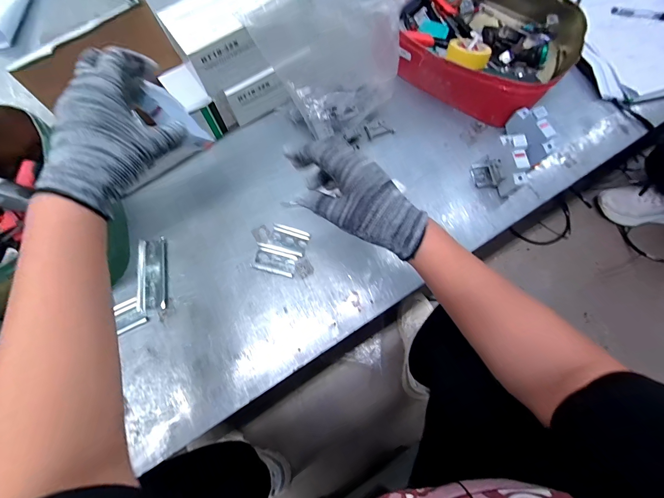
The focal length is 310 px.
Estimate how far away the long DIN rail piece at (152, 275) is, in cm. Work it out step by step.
Edge pixels: (152, 239), (152, 310)
Actual size ≈ 9.9 cm
Apparent size = 310 − 239 = 71 px
Distance from the camera = focal length × actual size / apparent size = 310 × 9.9 / 71 = 43.2 cm
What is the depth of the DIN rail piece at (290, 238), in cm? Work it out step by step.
Edge pixels: (270, 232), (307, 244)
Actual size ≈ 5.5 cm
Apparent size = √((307 − 270)² + (244 − 232)²) = 39 px
Distance from the camera = focal length × actual size / apparent size = 310 × 5.5 / 39 = 43.7 cm
